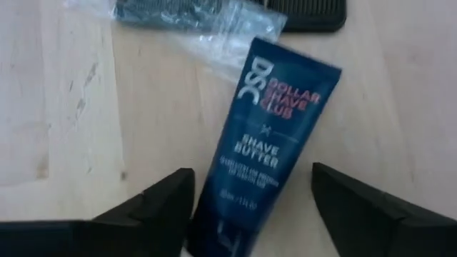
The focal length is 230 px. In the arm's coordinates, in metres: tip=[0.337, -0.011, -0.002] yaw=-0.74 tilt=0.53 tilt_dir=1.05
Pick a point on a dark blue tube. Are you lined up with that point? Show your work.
Dark blue tube: pixel (264, 150)
Going straight down, the gripper lands at: (251, 171)
Offset right in the picture ≈ 0.006 m
Offset up in the picture ≈ 0.008 m
Picture right, in the arm's axes = (cos(yaw), sin(yaw)) = (cos(-0.74), sin(-0.74)) = (0.738, -0.674)
Picture up, in the arm's axes = (-sin(yaw), cos(yaw)) = (0.674, 0.738)
Move = offset right × picture right + offset up × picture up = 0.006 × (0.738, -0.674) + 0.008 × (0.674, 0.738) = (0.010, 0.002) m
Goal = tip + move = (0.337, -0.011) + (0.010, 0.002) = (0.347, -0.009) m
Distance to move = √(0.010² + 0.002²) = 0.010 m
Lined up (within 0.02 m)? 0.010 < 0.02, so yes
